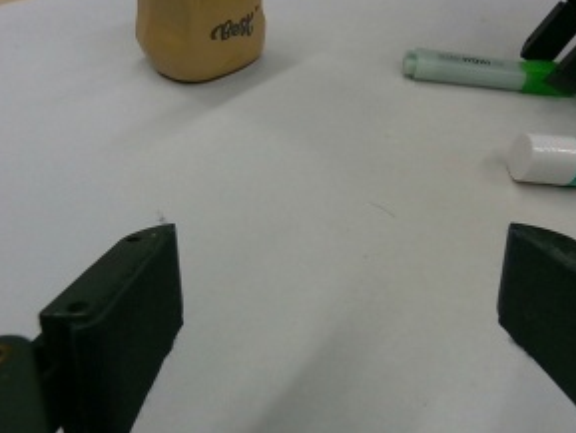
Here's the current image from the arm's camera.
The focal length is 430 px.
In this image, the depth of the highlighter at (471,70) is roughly 28.6 cm.
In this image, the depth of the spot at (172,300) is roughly 9.1 cm.
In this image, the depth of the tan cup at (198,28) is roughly 25.3 cm.
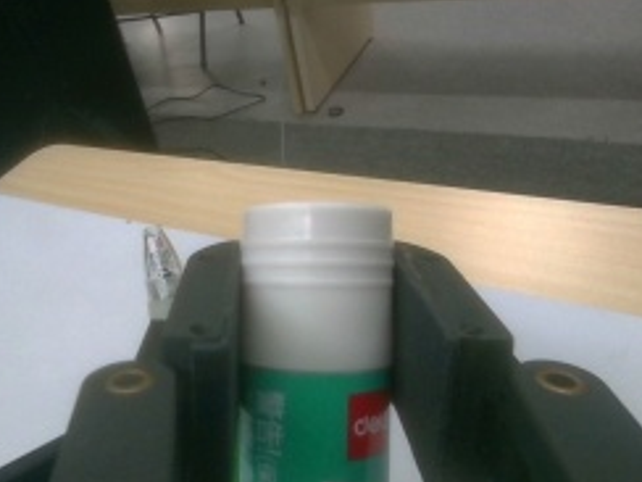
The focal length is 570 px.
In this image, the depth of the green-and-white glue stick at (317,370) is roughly 8.3 cm.
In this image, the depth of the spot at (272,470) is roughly 8.0 cm.
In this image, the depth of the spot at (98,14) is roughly 113.7 cm.
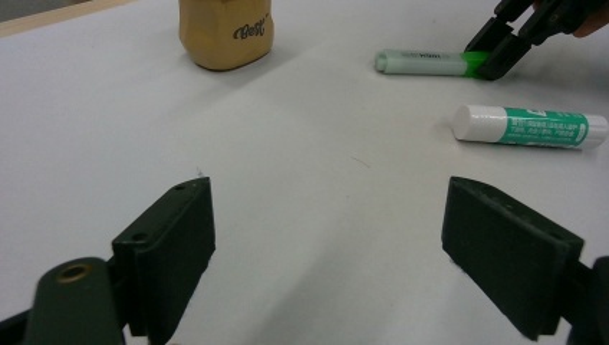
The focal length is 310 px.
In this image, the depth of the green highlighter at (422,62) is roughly 28.4 cm.
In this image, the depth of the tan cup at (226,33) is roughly 24.9 cm.
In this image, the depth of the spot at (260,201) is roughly 18.2 cm.
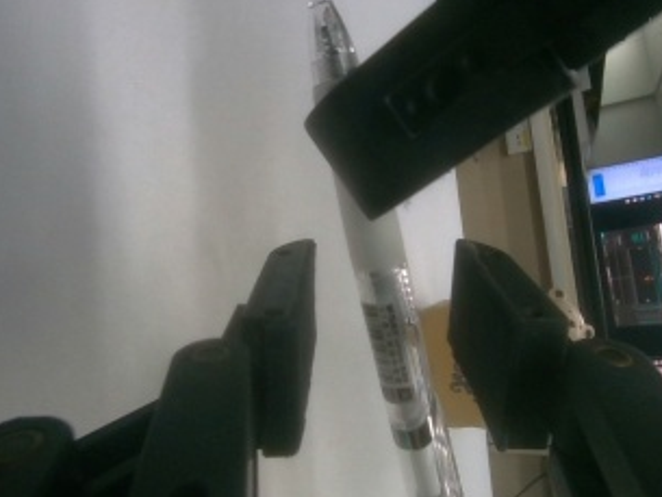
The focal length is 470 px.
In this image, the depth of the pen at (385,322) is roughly 10.3 cm.
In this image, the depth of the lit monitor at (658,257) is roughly 160.8 cm.
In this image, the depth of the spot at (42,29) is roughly 11.0 cm.
